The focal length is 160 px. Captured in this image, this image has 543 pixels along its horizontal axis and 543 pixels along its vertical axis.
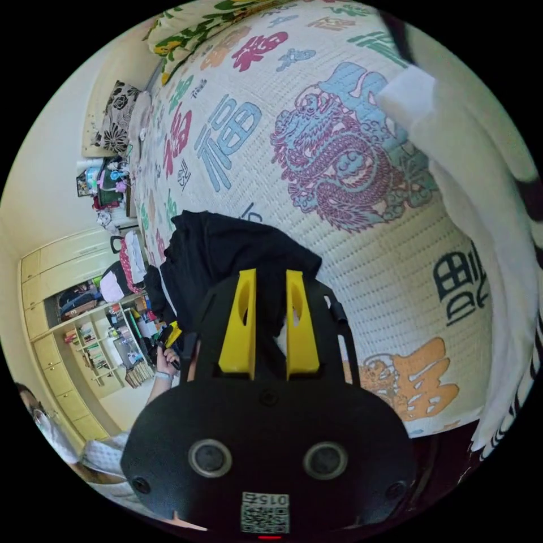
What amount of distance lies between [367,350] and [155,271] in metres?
0.922

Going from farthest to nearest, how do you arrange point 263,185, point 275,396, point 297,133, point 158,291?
point 158,291
point 263,185
point 297,133
point 275,396

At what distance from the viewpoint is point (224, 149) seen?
206 millimetres

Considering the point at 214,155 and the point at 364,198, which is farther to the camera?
the point at 214,155

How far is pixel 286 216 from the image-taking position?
17.8 centimetres

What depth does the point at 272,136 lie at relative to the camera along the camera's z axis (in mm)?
154

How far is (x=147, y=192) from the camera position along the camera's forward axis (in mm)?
616

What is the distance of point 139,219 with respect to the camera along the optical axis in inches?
36.13

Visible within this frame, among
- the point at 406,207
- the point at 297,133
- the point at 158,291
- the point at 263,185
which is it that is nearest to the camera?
the point at 406,207

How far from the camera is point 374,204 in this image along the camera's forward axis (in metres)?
0.119

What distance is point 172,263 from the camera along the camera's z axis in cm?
46.6

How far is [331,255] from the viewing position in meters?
0.160

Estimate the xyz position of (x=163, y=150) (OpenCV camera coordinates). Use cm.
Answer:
(-37.7, -43.8, 38.0)

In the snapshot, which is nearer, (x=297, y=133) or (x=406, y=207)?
(x=406, y=207)

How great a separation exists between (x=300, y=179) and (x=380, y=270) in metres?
0.125

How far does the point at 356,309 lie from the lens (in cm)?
15.8

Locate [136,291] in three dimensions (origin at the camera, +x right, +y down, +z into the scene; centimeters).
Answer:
(-150.6, 18.2, 142.2)

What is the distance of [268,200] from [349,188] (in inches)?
3.88

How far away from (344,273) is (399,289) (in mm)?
59

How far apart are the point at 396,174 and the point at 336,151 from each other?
0.062 meters

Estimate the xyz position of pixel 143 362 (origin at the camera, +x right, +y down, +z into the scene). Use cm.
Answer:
(-196.8, 135.2, 180.1)

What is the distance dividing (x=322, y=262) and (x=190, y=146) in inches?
14.81
